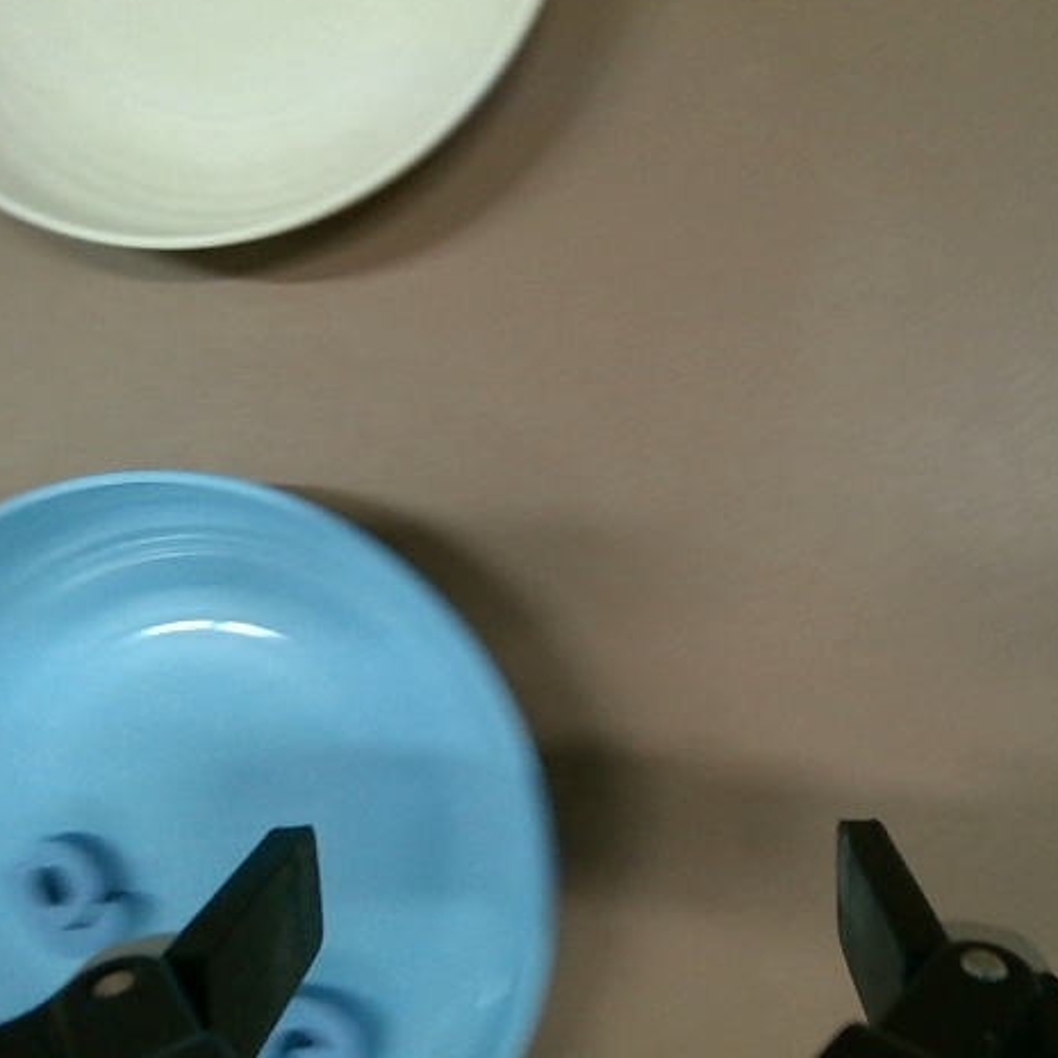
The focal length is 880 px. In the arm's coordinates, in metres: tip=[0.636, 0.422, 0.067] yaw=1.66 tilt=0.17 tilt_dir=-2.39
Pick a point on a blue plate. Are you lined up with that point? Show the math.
Blue plate: pixel (180, 692)
Where the gripper would land: (621, 746)
Error right in the image ~ -0.117 m
Error up in the image ~ 0.014 m
Image right, in the arm's axes = (cos(yaw), sin(yaw)) = (cos(1.66), sin(1.66)) = (-0.089, 0.996)
Image up, in the arm's axes = (-sin(yaw), cos(yaw)) = (-0.996, -0.089)
Move = error right * image right + error up * image up = -0.117 * (-0.089, 0.996) + 0.014 * (-0.996, -0.089) = (-0.004, -0.118) m
New position = tip + move = (0.636, 0.422) + (-0.004, -0.118) = (0.632, 0.304) m
Distance to move = sqrt((-0.004)**2 + (-0.118)**2) = 0.118 m
Lined up (within 0.02 m)? 0.118 >= 0.02, so no
